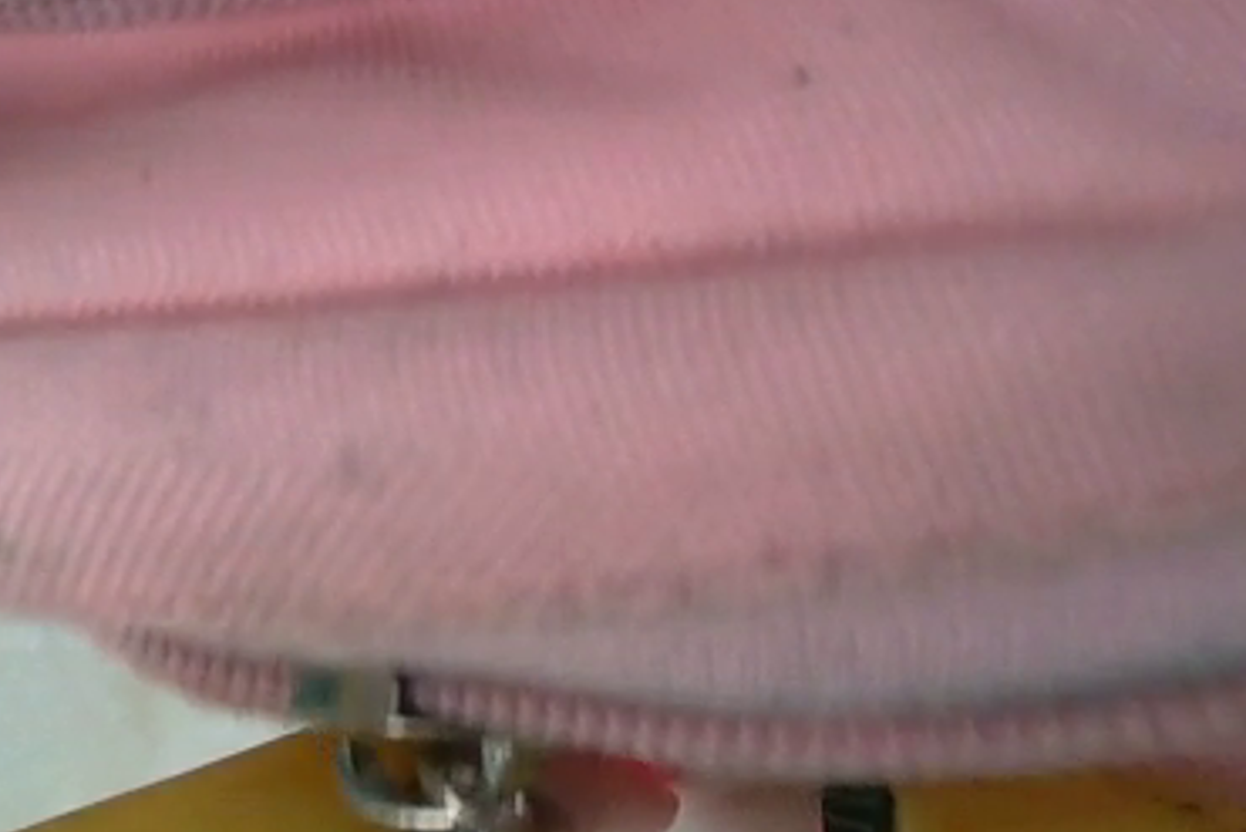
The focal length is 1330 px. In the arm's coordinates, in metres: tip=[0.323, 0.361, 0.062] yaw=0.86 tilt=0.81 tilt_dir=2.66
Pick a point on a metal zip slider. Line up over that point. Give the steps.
Metal zip slider: pixel (405, 776)
Where the gripper would land: (656, 764)
Error right in the image ≈ -0.011 m
Error up in the image ≈ 0.000 m
Image right, in the arm's axes = (cos(yaw), sin(yaw)) = (cos(0.86), sin(0.86)) = (0.652, 0.758)
Image up, in the arm's axes = (-sin(yaw), cos(yaw)) = (-0.758, 0.652)
Move = error right × image right + error up × image up = -0.011 × (0.652, 0.758) + 0.000 × (-0.758, 0.652) = (-0.007, -0.008) m
Goal = tip + move = (0.323, 0.361) + (-0.007, -0.008) = (0.316, 0.353) m
Distance to move = √((-0.007)² + (-0.008)²) = 0.011 m
Lined up before moving (within 0.02 m)? 0.011 < 0.02, so yes
